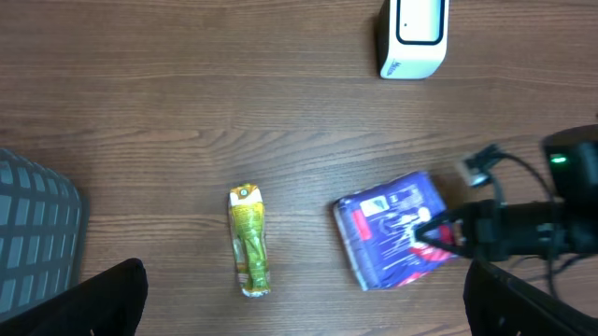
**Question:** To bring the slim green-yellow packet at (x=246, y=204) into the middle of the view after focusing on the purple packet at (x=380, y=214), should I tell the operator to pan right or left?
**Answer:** Left

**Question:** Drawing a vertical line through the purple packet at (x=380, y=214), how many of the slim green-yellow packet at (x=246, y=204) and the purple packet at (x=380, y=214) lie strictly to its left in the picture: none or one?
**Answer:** One

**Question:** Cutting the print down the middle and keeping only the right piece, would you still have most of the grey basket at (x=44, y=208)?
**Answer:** No

